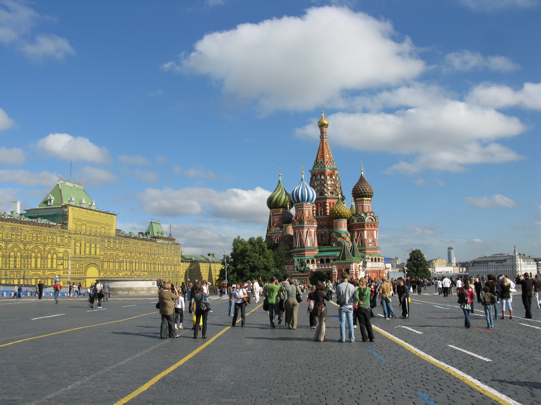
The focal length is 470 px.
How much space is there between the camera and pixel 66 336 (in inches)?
526

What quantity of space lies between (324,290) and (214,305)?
17.1m

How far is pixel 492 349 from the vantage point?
426 inches

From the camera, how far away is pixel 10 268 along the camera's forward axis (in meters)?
64.5

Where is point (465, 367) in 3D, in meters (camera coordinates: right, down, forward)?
(3.62, 3.08, 8.68)

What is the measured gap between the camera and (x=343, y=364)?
357 inches

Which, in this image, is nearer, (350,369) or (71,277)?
(350,369)

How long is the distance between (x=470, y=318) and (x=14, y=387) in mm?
16195

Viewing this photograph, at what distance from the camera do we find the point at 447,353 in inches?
405

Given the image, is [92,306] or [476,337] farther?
[92,306]

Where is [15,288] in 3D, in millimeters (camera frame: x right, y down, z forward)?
(-23821, 8046, 43625)

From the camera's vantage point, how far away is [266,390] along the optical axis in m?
7.02

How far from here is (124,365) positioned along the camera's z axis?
352 inches

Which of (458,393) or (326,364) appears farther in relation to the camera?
(326,364)

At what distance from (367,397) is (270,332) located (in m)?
8.29

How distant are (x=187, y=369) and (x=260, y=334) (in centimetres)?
564

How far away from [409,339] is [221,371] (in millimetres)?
6253

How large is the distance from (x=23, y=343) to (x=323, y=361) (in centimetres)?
778

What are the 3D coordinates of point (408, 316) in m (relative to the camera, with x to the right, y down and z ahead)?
(5.75, 4.76, 19.38)

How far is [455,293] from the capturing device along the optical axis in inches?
1796

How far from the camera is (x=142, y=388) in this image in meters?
7.09

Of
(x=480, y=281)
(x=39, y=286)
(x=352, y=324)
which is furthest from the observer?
(x=39, y=286)

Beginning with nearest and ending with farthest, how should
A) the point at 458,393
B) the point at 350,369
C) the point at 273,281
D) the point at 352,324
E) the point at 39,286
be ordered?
the point at 458,393 < the point at 350,369 < the point at 352,324 < the point at 273,281 < the point at 39,286
